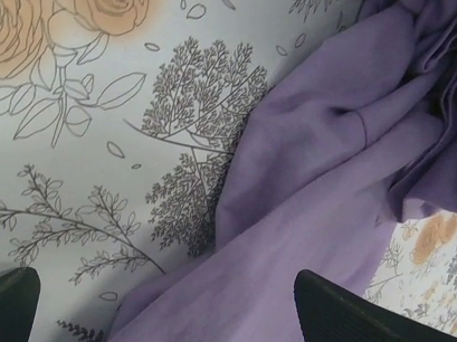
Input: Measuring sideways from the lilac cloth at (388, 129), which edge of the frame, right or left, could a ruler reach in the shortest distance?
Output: right
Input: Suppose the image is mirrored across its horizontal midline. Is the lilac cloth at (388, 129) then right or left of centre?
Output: right
